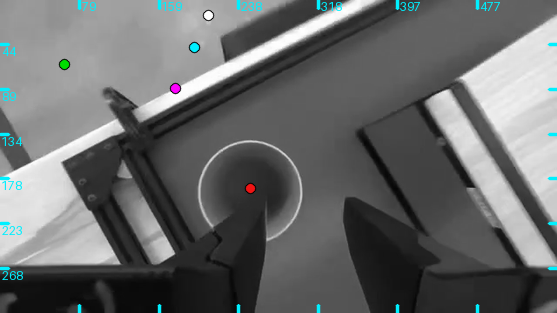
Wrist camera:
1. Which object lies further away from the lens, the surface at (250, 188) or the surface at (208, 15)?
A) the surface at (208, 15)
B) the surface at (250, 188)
A) the surface at (208, 15)
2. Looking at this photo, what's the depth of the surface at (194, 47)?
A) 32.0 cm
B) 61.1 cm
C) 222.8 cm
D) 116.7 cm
D) 116.7 cm
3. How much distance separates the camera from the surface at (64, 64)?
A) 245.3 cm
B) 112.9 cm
B) 112.9 cm
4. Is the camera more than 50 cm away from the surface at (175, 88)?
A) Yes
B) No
B) No
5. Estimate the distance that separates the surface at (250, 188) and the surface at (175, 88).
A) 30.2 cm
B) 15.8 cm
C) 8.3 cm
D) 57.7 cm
B) 15.8 cm
